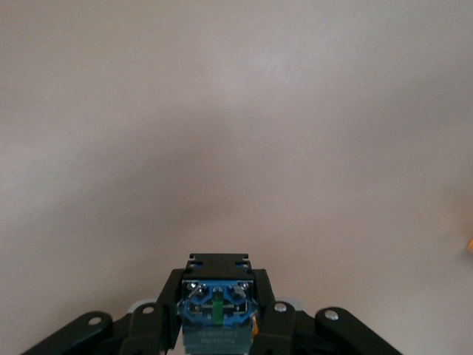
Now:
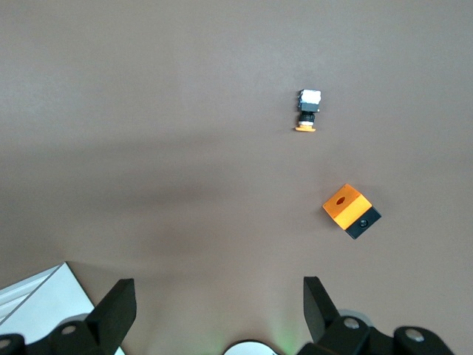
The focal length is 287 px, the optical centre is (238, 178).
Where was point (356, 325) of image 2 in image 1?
on the gripper
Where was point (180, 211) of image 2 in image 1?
hidden
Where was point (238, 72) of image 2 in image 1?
[313, 104]
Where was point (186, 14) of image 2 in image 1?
[221, 45]
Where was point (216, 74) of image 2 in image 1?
[282, 117]
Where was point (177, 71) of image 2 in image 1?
[226, 128]
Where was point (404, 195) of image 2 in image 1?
out of view
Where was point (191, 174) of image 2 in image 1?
[276, 258]
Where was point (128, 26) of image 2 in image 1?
[143, 86]
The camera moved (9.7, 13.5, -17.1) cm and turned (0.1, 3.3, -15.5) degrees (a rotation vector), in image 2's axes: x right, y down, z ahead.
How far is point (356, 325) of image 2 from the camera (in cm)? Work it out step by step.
Match in image 1: it moves with the camera, so can't triangulate
Depth by eye ≈ 10.2 cm
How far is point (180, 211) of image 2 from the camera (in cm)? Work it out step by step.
Match in image 1: hidden, so can't triangulate
Depth by eye ≈ 61.5 cm
